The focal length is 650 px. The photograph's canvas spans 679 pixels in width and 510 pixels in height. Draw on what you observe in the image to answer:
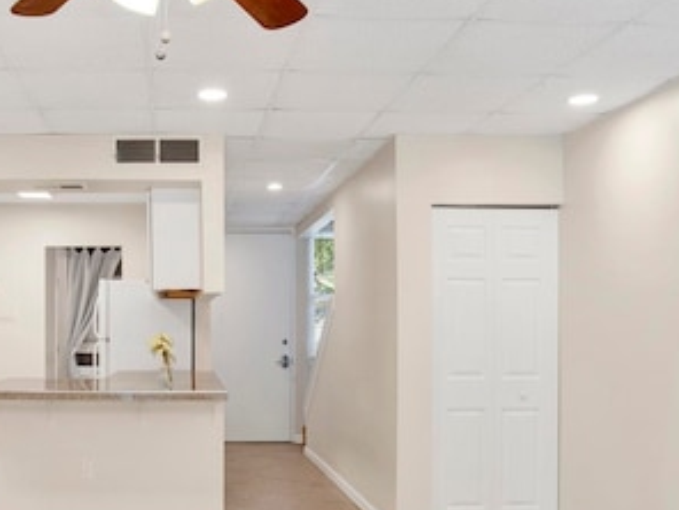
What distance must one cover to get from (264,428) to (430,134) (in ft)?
13.9

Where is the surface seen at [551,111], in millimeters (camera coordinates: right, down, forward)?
(1108, -764, 4091)

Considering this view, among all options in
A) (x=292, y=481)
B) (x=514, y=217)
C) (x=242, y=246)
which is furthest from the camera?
(x=242, y=246)

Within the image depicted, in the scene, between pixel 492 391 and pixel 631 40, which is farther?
pixel 492 391

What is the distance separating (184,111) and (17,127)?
1.06 metres

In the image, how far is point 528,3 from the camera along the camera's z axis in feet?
9.10

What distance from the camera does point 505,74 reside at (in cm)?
348

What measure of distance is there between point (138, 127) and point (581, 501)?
11.5 ft

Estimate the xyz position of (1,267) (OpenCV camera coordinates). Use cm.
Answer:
(-332, 10, 588)

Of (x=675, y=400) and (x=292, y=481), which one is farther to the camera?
(x=292, y=481)

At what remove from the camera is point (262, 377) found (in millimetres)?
7368

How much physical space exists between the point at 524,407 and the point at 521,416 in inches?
2.4

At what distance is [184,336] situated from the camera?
506 centimetres

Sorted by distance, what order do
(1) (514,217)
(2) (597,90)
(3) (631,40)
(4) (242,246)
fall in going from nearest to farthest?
(3) (631,40) < (2) (597,90) < (1) (514,217) < (4) (242,246)

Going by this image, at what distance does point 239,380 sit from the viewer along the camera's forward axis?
7.32m

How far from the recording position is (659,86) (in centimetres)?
381

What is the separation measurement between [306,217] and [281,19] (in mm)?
5006

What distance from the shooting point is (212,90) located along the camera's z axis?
11.1 feet

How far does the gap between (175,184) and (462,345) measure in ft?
6.87

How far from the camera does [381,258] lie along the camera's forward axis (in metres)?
4.64

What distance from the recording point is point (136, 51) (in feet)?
9.34

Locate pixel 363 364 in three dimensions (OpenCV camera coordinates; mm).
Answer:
(147, 832, 4993)
